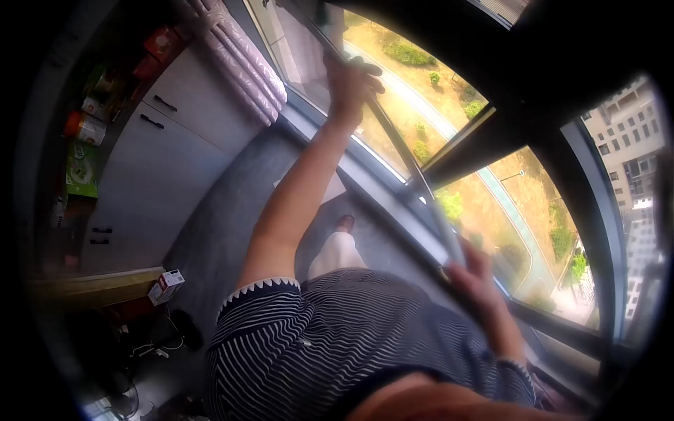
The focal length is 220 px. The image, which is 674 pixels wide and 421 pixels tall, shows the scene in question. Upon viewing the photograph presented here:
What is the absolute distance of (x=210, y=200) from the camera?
4.153ft

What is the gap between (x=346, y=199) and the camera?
3.985ft

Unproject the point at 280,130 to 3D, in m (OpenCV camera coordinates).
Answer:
(-0.400, -0.484, 1.333)

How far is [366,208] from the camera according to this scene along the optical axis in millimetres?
1222

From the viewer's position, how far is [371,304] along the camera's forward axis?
0.243 m

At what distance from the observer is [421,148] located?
9.654 m

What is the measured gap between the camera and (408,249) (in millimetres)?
1221

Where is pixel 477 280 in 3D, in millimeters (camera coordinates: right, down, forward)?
(194, 110, 250)

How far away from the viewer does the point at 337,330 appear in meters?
0.190

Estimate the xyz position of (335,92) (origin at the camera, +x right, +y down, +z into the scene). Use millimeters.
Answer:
(-7, -147, 260)

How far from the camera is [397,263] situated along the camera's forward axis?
122.4cm

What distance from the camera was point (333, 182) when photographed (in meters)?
0.971
